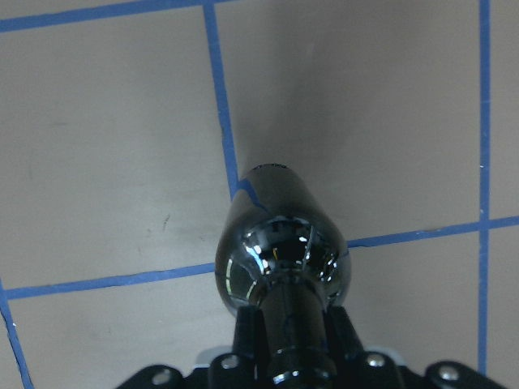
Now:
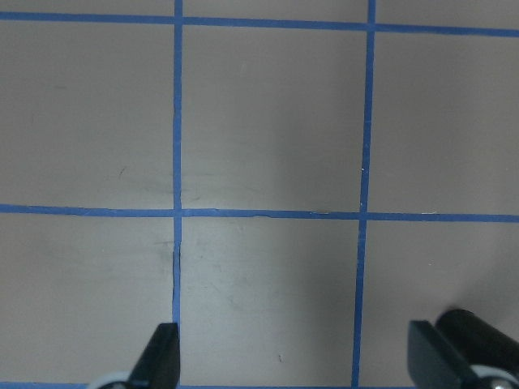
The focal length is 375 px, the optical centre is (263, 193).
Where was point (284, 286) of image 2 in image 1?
[391, 324]
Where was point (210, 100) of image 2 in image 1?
[269, 108]
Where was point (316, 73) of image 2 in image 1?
[411, 45]
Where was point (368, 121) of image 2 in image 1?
[486, 102]
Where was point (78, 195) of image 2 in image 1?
[114, 261]
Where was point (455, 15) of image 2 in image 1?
out of view
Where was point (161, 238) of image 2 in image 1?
hidden
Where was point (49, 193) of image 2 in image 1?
[75, 264]
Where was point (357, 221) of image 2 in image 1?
[476, 233]
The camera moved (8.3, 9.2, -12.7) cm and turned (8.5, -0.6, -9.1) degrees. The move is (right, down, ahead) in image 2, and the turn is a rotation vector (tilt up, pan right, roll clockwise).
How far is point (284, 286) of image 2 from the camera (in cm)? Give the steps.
In image 1: (391, 324)
Lens distortion: small
With the camera's turn undone = (391, 324) rotated by (-8.5, 0.6, 9.1) degrees = (376, 412)
Parallax in y = 412 - 286 = 126 px
Pixels from centre = 412 - 193 = 219 px
Depth = (focal length * move down - pixels from centre * move ahead) / parallax = (375 * 9.2 - 219 * (-12.7)) / 126 = (3450 - (-2781.3)) / 126 = 6231.3 / 126 = 49.5 cm
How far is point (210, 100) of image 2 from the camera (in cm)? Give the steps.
In image 1: (269, 108)
Lens distortion: small
With the camera's turn undone = (269, 108) rotated by (-8.5, 0.6, 9.1) degrees = (281, 167)
Parallax in x = 281 - 210 = 71 px
Pixels from centre = 281 - 263 = 18 px
Depth = (focal length * move right - pixels from centre * move ahead) / parallax = (375 * 8.3 - 18 * (-12.7)) / 71 = (3112.5 - (-228.6)) / 71 = 3341.1 / 71 = 47.1 cm
